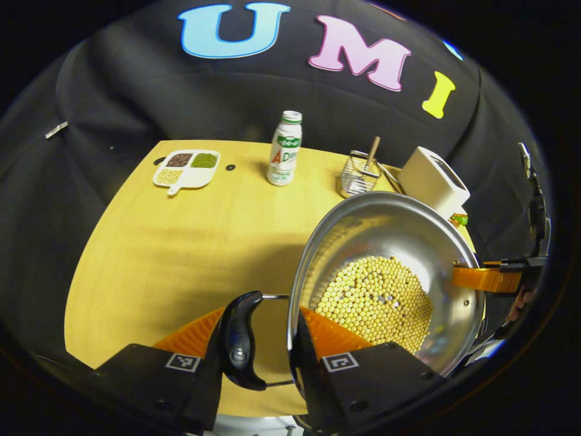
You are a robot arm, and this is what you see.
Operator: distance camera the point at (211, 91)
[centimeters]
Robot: Depth: 43.9 centimeters.
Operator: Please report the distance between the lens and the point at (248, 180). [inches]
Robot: 18.4 inches, roughly.
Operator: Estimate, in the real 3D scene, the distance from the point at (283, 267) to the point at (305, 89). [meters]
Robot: roughly 0.600 meters
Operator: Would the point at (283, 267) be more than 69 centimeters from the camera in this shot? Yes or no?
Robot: no
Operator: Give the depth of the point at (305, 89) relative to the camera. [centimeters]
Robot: It's 50.0 centimeters away.
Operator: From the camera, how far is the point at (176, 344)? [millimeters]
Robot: Estimated at 65 millimeters.
